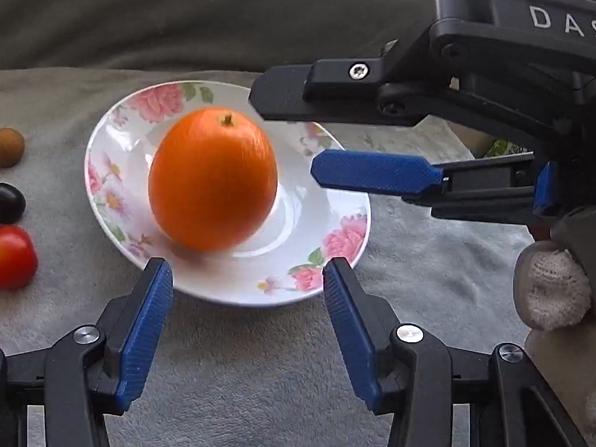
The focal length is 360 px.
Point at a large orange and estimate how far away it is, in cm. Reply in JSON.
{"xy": [213, 180], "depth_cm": 14.6}
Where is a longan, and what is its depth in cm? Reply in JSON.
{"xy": [4, 148], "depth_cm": 18.5}
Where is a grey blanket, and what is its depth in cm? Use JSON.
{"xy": [256, 427], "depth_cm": 13.5}
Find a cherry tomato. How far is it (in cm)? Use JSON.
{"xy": [7, 256], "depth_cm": 13.8}
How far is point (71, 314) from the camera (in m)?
0.150
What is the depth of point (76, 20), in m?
0.281
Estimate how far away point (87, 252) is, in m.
0.177
